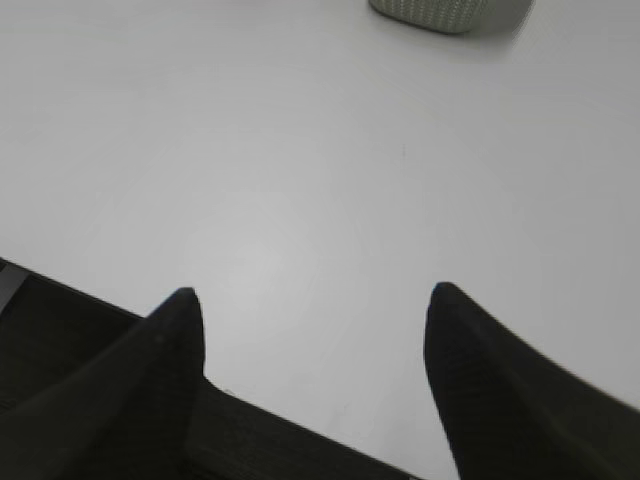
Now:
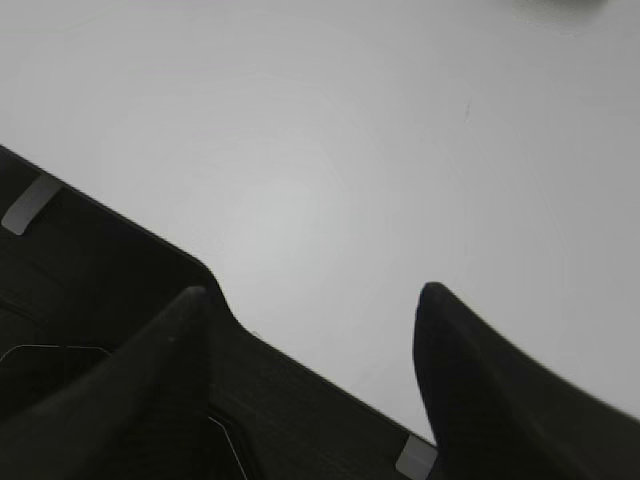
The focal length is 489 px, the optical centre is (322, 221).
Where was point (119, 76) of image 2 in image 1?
[74, 162]
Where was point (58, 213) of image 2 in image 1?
[32, 295]
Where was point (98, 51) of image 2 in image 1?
[52, 141]
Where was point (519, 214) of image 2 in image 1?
[462, 242]
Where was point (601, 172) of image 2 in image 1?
[531, 193]
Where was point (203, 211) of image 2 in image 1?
[166, 279]
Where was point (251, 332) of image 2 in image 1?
[224, 391]
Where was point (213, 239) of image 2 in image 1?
hidden
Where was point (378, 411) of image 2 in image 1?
[354, 450]
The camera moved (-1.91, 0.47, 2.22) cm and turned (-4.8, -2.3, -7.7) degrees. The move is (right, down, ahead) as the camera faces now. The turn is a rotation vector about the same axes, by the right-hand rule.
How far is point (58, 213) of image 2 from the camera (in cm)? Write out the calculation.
Same point in image 1: (32, 295)
Lens distortion: small
With the camera's turn undone = (32, 295) rotated by (4.8, 2.3, 7.7) degrees = (55, 215)
Disparity in x = 55 - 58 = -3 px, too small to triangulate
Depth by eye: about 106.5 cm
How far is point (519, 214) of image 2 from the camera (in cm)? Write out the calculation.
Same point in image 1: (462, 242)
Lens distortion: small
With the camera's turn undone = (462, 242) rotated by (4.8, 2.3, 7.7) degrees = (482, 221)
Disparity in x = 482 - 519 = -37 px
Pixels from centre = 482 - 322 = 160 px
Depth = (focal length * move right - pixels from centre * move ahead) / disparity = (489 * (-1.91) - 160 * 2.22) / (-37) = (-933.99 - 355.2) / (-37) = -1289.19 / (-37) = 34.8 cm
